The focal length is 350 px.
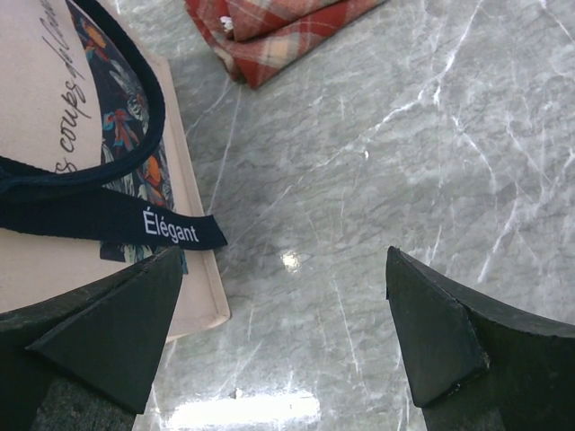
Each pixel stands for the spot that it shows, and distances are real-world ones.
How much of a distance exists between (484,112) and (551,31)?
0.342ft

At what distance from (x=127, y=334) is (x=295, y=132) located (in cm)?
31.2

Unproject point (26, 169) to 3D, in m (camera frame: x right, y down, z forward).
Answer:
(-0.135, -0.022, 0.177)

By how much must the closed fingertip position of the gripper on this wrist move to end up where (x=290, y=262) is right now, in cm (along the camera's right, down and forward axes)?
(0.2, 3.0, 20.3)

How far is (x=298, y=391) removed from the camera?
32.2cm

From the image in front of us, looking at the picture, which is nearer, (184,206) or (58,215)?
(58,215)

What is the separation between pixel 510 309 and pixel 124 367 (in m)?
0.105

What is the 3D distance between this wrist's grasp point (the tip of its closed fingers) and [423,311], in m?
0.063

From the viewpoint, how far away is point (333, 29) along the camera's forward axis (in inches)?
15.44

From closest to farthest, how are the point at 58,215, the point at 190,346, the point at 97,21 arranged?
the point at 58,215, the point at 97,21, the point at 190,346

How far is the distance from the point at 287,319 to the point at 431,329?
25.4 cm

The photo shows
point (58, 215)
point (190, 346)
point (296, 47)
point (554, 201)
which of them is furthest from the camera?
point (296, 47)

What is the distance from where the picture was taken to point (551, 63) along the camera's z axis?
1.099ft

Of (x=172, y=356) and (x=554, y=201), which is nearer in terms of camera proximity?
(x=554, y=201)

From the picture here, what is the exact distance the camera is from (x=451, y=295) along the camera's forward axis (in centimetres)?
9.4

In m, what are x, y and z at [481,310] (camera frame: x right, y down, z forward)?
(0.044, 0.023, 0.083)

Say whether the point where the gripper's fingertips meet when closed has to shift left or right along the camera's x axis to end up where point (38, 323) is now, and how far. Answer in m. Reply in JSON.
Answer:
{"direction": "left", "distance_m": 0.046}

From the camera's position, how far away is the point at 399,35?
382mm

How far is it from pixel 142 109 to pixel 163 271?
255mm

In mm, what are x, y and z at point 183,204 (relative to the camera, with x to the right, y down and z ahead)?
(-116, -10, 373)

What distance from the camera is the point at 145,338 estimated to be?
0.115m

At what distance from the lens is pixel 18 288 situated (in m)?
0.173

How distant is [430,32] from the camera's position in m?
0.373

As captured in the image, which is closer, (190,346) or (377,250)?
(377,250)

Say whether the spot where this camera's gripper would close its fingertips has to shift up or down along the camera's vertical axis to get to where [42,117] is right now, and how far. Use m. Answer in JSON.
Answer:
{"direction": "up", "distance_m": 0.075}

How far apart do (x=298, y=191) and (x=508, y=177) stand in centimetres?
19.7

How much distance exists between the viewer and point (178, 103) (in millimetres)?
433
